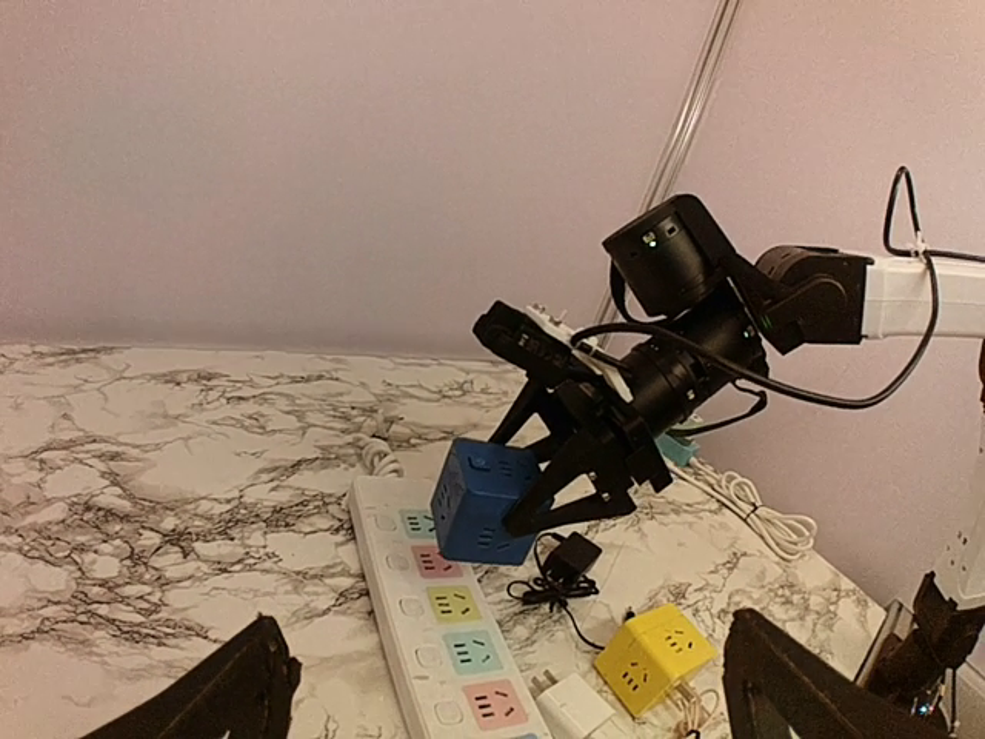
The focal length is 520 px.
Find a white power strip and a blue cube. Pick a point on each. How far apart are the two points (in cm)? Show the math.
White power strip: pixel (456, 676), depth ≈ 28.7 cm
Blue cube: pixel (484, 478), depth ≈ 31.3 cm
Gap across the image ≈ 12.5 cm
Depth gap = 31.3 - 28.7 = 2.6 cm
Total distance = sqrt(gap across the image^2 + depth gap^2) = sqrt(12.5^2 + 2.6^2) = 12.8 cm
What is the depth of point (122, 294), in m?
0.51
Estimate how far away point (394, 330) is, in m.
0.77
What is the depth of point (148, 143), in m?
0.45
